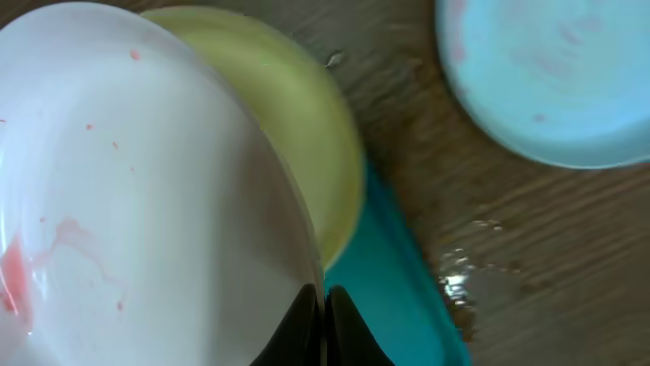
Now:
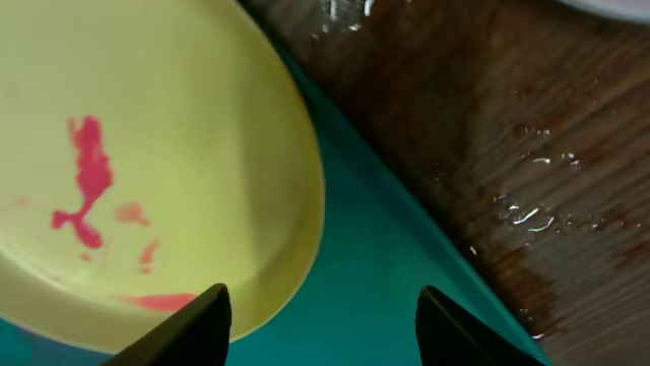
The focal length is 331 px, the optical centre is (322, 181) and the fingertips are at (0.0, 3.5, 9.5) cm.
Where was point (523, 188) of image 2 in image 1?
[466, 238]
